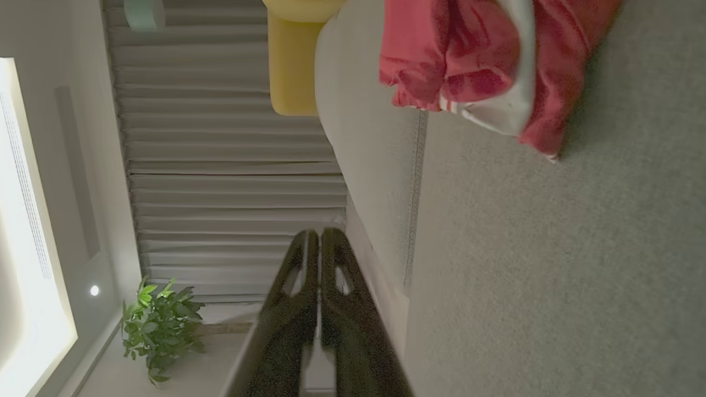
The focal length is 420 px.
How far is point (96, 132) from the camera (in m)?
3.634
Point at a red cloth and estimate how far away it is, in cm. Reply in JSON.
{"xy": [448, 56], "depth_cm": 17.8}
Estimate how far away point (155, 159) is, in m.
3.791
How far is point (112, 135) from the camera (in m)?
3.644
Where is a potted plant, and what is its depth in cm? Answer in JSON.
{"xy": [162, 321], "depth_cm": 335.4}
